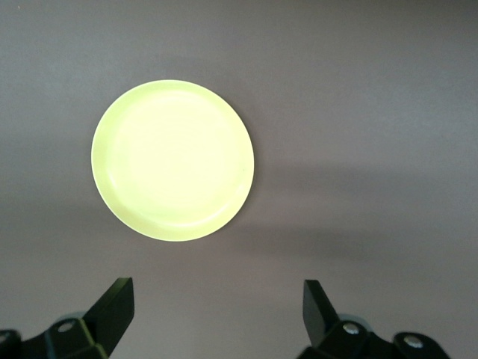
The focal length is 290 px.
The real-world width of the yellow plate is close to 187mm.
